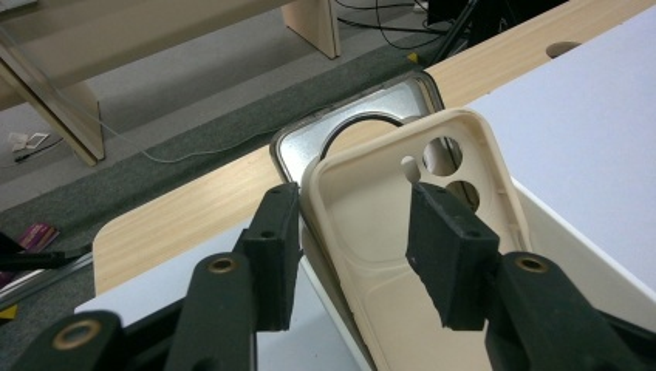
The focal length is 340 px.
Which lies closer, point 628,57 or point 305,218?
point 305,218

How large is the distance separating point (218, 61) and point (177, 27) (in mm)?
597

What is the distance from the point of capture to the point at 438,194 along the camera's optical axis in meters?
0.095

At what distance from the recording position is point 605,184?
0.820 feet

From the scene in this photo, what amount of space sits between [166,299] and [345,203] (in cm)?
17.5

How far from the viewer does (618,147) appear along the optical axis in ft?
0.885

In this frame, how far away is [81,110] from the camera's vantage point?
149.6cm

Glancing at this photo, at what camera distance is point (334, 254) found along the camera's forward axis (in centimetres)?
13.3

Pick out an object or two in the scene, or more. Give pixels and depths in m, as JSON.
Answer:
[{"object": "shiny metal tin", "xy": [364, 116], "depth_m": 0.150}, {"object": "beige matte phone case", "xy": [372, 232], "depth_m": 0.146}]

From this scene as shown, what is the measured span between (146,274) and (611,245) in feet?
1.088

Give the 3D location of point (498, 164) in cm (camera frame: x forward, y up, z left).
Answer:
(14.0, 0.9, -7.2)

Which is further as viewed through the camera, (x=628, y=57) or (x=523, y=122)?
(x=628, y=57)

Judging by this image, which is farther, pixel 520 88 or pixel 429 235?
pixel 520 88

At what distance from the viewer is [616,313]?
0.389 ft

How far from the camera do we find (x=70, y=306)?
104.7 cm

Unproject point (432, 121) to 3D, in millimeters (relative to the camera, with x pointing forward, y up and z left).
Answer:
(142, 27, -44)

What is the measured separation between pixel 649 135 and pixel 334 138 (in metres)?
0.290

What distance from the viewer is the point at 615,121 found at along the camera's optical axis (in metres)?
0.289
